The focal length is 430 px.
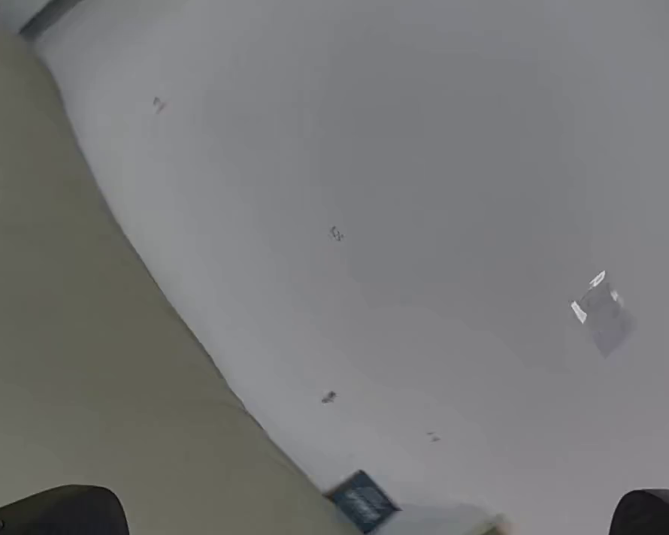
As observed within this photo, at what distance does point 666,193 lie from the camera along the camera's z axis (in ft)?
3.787

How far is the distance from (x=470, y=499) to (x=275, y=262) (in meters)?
0.905

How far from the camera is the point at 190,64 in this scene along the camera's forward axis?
1.181 metres

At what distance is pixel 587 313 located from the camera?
44.83 inches

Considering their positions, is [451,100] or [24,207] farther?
[451,100]

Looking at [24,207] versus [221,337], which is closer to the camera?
[24,207]

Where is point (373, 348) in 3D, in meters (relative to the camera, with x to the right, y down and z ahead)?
(0.104, 0.220, 1.144)

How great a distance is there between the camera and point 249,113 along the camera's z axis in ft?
3.836

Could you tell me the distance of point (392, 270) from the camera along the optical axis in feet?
3.770

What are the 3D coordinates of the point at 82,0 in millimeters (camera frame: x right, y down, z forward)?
(-942, -972, 1201)

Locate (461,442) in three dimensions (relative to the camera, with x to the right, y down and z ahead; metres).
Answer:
(0.362, 0.505, 1.127)

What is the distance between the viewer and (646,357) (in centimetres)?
113.0

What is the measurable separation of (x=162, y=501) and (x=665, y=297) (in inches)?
59.37

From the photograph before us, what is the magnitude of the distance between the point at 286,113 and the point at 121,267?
23.98 inches

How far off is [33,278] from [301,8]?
1073 mm

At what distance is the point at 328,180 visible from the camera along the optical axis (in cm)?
115.7

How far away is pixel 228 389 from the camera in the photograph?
1.080m

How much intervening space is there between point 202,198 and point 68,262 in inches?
19.24

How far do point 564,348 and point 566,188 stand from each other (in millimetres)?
487

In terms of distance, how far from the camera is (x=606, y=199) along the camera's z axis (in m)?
1.150
